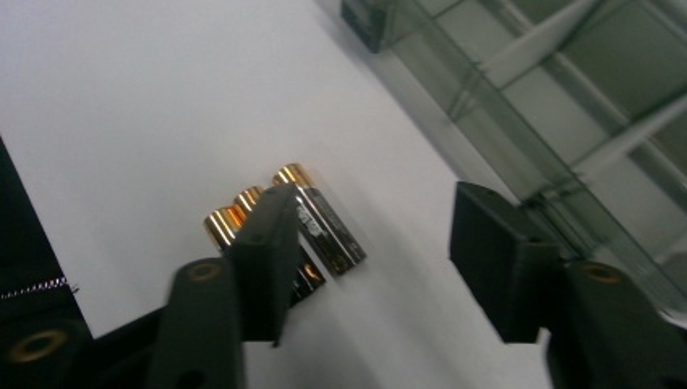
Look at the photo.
[request] Is the spot at (618, 86) out past 11 inches from the camera?
[reply] no
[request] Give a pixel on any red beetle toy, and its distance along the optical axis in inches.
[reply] I don't see the red beetle toy anywhere in the frame.
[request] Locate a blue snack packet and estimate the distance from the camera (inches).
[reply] I'd need a view that shows the blue snack packet, and this one doesn't.
[request] Give me the direct distance from the batteries at (326, 230) to the spot at (420, 141). Report lengths in inches. Tell me briefly.
[reply] roughly 2.3 inches
